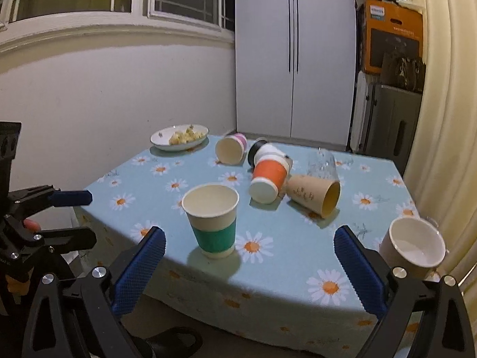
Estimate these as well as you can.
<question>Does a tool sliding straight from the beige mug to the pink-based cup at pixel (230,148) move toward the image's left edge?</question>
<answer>yes</answer>
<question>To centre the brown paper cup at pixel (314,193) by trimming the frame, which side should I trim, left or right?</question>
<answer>left</answer>
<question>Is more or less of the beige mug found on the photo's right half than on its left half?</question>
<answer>more</answer>
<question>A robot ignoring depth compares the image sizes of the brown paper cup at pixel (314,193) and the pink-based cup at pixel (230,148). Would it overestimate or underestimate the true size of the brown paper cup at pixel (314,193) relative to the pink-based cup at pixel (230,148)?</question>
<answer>overestimate</answer>
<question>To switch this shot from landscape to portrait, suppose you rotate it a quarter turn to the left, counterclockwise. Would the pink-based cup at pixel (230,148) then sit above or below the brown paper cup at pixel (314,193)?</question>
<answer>below</answer>
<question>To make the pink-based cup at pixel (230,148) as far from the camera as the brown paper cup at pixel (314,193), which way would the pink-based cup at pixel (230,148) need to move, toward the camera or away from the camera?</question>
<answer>toward the camera</answer>
